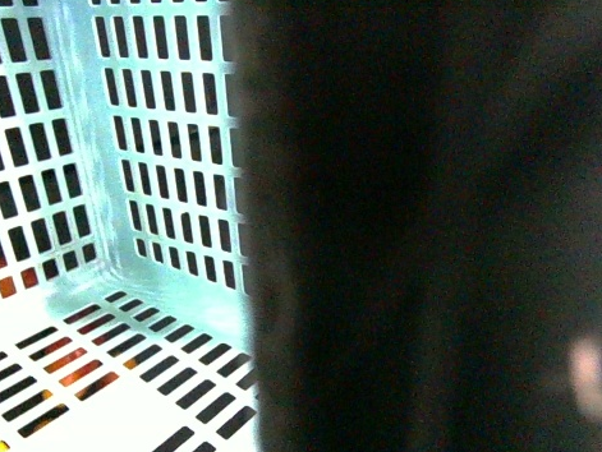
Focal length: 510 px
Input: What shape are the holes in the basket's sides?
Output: Rectangular with rounded corners
Input: How far apart, point to point, are the point at (56, 188) and the slotted basket wall at (64, 133)? Use cm. Number only.
Output: 3.4
Input: From where the camera sits, does the point at (177, 270) lie nearer than the point at (187, 350)? (yes/no)
Output: no
Input: Need depth of the point at (145, 339) from the camera. Use cm. Number only.
Output: 30.2
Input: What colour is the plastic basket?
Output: Pale turquoise, nearly white in places
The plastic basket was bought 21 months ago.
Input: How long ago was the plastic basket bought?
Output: The plastic basket was bought 21 months ago.
Input: The slotted basket wall at (64, 133) is how far from the camera? Use cm. Number only.
Output: 31.5
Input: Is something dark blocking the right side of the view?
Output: Yes, a large dark blurry shape covers the right side.
